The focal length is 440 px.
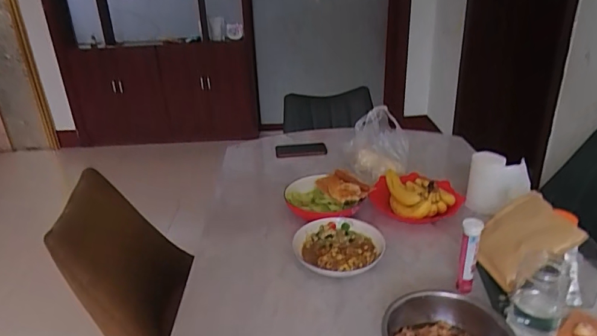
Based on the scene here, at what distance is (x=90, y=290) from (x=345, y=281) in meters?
0.505

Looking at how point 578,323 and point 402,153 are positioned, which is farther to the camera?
point 402,153

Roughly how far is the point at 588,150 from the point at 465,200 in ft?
2.426

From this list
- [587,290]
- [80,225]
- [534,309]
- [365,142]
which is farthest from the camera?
[365,142]

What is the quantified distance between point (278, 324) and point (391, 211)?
1.365 ft

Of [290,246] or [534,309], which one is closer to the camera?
[534,309]

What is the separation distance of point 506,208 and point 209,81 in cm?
228.0

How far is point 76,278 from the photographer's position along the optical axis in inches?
33.79

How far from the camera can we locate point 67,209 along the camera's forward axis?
96.5 cm

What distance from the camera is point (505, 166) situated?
1021 millimetres

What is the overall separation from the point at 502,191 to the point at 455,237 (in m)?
0.155

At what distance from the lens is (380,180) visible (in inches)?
45.03

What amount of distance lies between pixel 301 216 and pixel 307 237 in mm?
73

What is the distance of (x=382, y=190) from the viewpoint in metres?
1.092

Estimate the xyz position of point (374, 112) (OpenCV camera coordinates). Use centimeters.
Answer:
(20.9, -15.3, 120.2)

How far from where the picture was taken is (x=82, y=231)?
3.076 ft

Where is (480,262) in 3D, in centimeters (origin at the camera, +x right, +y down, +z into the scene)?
(35.3, 18.2, 84.9)

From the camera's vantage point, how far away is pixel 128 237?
3.334ft

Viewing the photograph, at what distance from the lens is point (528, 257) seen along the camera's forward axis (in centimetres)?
68.9

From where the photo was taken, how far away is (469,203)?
1055 mm

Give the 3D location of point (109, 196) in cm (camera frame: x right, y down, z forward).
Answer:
(-48.6, 7.2, 112.9)

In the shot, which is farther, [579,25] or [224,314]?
[579,25]

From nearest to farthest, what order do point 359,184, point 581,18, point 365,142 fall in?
point 359,184 → point 365,142 → point 581,18
